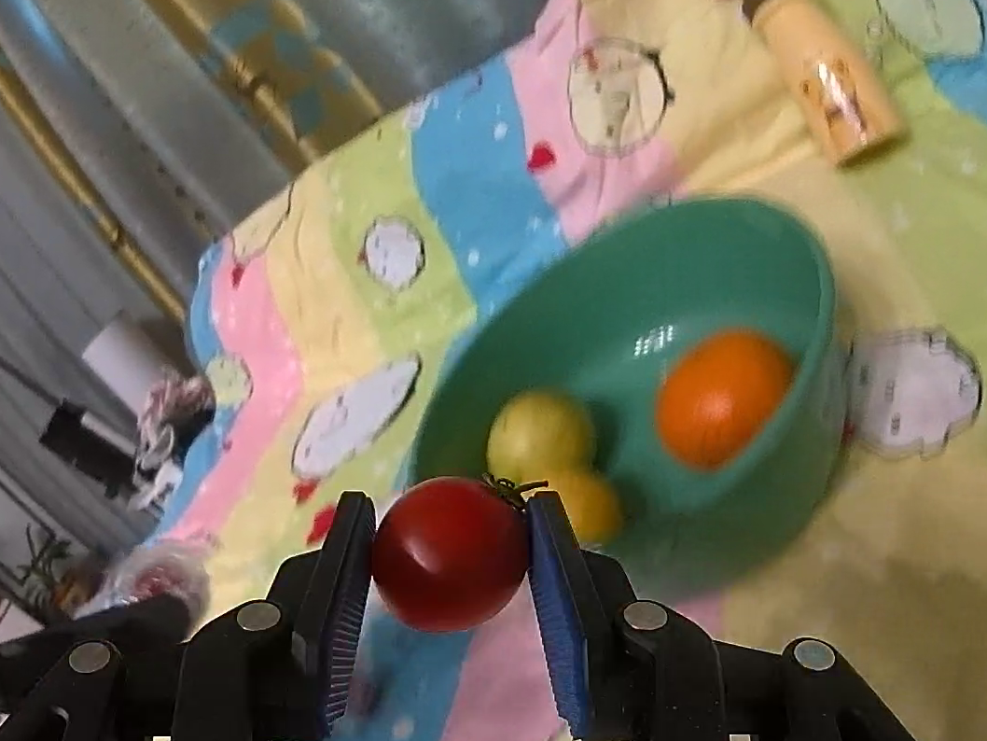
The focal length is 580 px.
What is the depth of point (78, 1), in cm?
86.2
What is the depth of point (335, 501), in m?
0.450
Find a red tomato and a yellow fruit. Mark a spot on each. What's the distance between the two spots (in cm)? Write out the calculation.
Red tomato: pixel (450, 557), depth ≈ 10.9 cm
Yellow fruit: pixel (543, 430), depth ≈ 27.4 cm
Gap across the image ≈ 4.6 cm
Depth gap = 27.4 − 10.9 = 16.5 cm
Straight-line distance = √(gap across the image² + depth gap²) = √(4.6² + 16.5²) = 17.1 cm
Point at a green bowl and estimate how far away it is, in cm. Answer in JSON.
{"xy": [620, 308], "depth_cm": 31.8}
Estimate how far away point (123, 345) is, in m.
1.200
